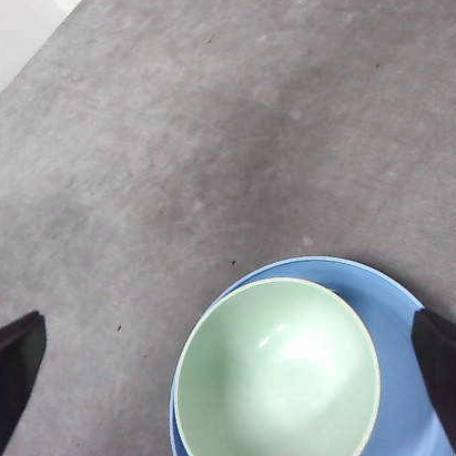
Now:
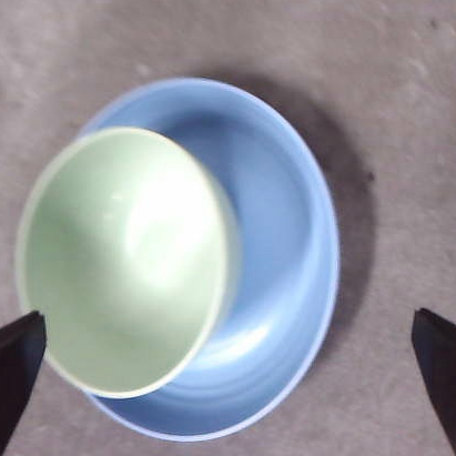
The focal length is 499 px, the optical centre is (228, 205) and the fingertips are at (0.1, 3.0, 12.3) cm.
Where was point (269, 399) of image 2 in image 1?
out of view
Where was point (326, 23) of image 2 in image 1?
out of view
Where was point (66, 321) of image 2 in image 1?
[202, 432]
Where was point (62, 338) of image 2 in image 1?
[200, 445]
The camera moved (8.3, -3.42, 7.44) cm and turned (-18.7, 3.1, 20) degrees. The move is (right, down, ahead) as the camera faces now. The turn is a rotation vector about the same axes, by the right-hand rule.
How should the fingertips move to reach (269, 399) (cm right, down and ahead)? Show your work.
In image 1: out of view, so can't triangulate
Depth by eye ≈ 25.3 cm
Right of the camera = (x - centre x) * depth / focal length = (269 - 228) * 25.3 / 499 = 2.1 cm
Down from the camera = (y - centre y) * depth / focal length = (399 - 205) * 25.3 / 499 = 9.8 cm
Offset = (right, down, depth) - fingertips = (2.1, 9.8, 25.3) - (0.1, 3.0, 12.3) = (2.0, 6.8, 13.0) cm
Between the fingers? no
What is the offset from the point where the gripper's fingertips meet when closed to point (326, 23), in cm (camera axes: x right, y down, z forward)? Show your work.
In image 1: out of view, so can't triangulate
Depth by eye ≈ 27.7 cm
Right of the camera = (x - centre x) * depth / focal length = (326 - 228) * 27.7 / 499 = 5.4 cm
Down from the camera = (y - centre y) * depth / focal length = (23 - 205) * 27.7 / 499 = -10.1 cm
Offset = (right, down, depth) - fingertips = (5.4, -10.1, 27.7) - (0.1, 3.0, 12.3) = (5.3, -13.1, 15.4) cm
Between the fingers? no
